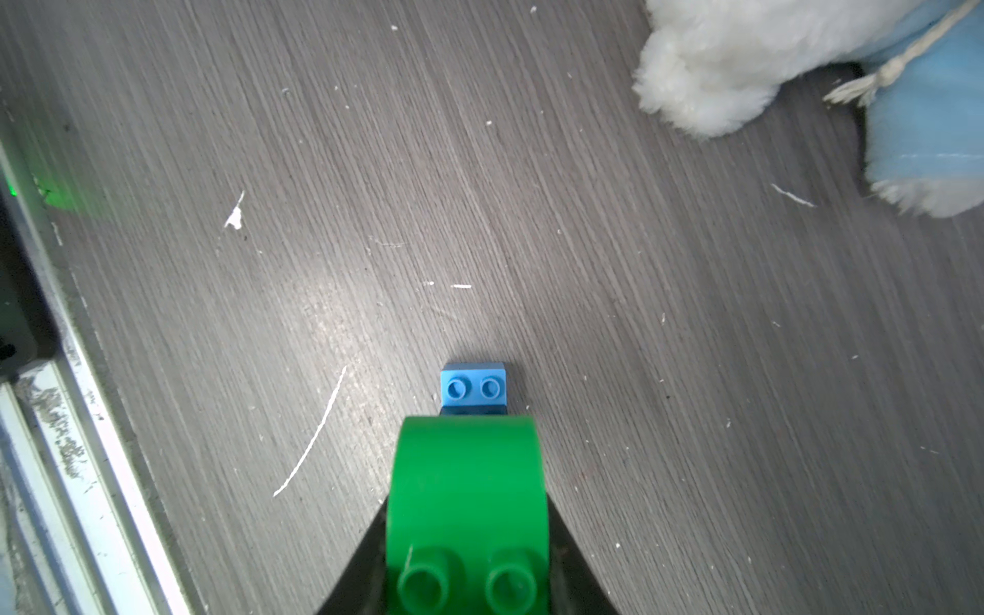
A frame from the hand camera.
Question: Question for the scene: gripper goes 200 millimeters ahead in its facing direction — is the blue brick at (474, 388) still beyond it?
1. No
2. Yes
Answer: 1.

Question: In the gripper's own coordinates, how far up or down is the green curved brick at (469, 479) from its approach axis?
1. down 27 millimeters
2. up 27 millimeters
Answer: 2.

